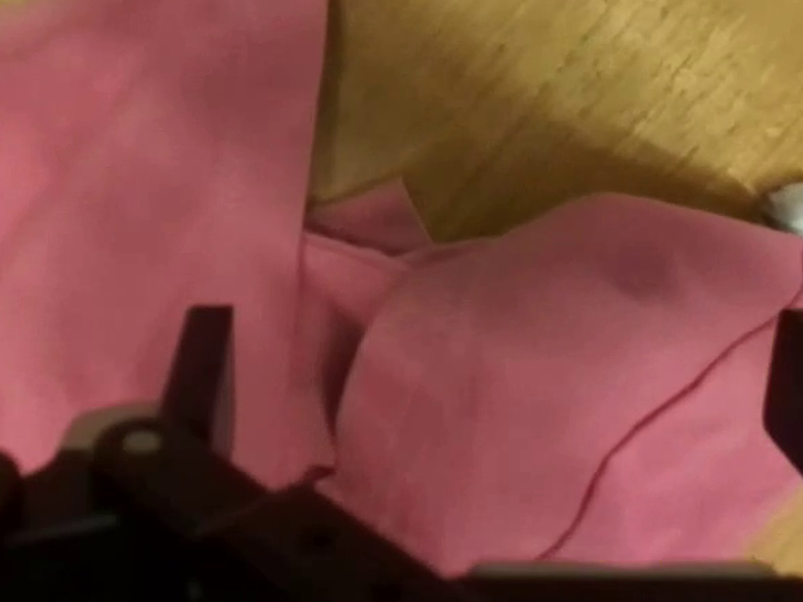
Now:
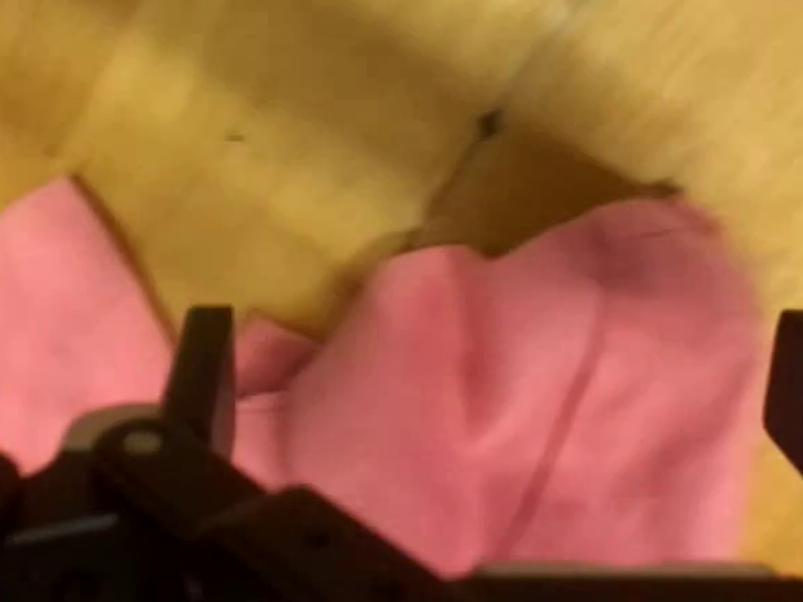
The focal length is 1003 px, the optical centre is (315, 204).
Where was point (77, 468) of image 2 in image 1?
on the gripper
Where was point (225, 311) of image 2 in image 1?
on the gripper
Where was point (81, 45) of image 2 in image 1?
out of view
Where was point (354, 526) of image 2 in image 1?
on the gripper
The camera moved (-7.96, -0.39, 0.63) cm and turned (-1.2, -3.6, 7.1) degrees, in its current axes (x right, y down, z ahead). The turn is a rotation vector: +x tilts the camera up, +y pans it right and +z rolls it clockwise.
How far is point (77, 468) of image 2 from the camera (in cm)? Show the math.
Same point in image 1: it moves with the camera, so can't triangulate
Depth ≈ 11.6 cm
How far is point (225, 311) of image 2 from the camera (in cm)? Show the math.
Same point in image 1: it moves with the camera, so can't triangulate
Depth ≈ 15.4 cm
